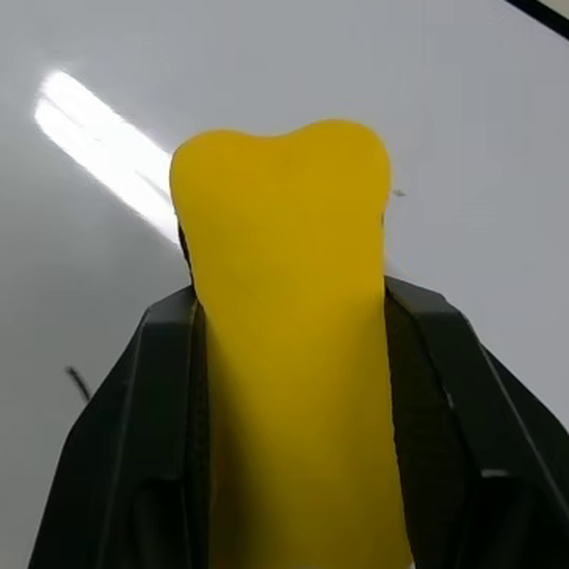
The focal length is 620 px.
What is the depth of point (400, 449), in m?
0.08
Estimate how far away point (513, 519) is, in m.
0.06
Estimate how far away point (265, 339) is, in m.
0.09
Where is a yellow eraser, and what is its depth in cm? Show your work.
Position in the image: (278, 213)
Opposite edges: (278, 136), (302, 568)
Apparent size = √((302 − 278)² + (568 − 136)²) = 433 px
Actual size ≈ 6.2 cm
Distance from the camera = focal length × actual size ÷ apparent size = 620 × 6.2 ÷ 433 = 8.9 cm
